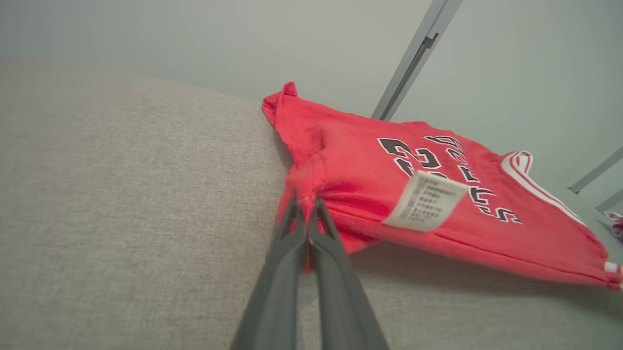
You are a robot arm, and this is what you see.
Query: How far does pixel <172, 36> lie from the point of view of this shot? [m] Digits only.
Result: 0.492
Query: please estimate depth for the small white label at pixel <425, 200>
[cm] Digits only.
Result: 10.5
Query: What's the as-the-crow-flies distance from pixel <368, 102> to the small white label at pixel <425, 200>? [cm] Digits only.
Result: 60.4
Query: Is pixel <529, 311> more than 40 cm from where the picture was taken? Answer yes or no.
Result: no
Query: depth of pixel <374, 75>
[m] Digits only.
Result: 0.605
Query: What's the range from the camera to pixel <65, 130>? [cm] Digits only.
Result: 17.3
